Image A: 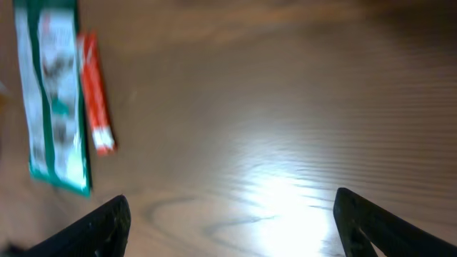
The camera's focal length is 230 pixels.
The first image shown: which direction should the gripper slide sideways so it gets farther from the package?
Right

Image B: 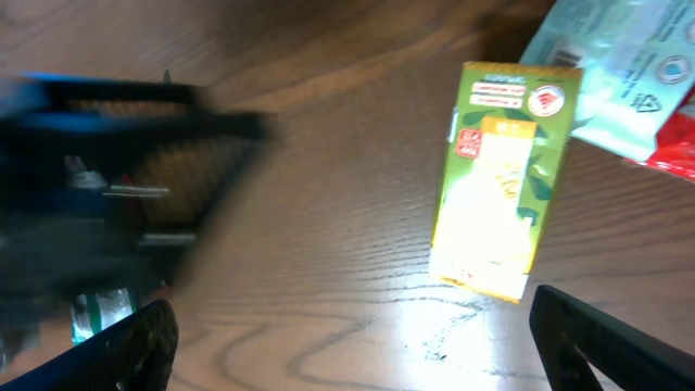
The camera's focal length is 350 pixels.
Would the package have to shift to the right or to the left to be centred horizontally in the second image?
Left

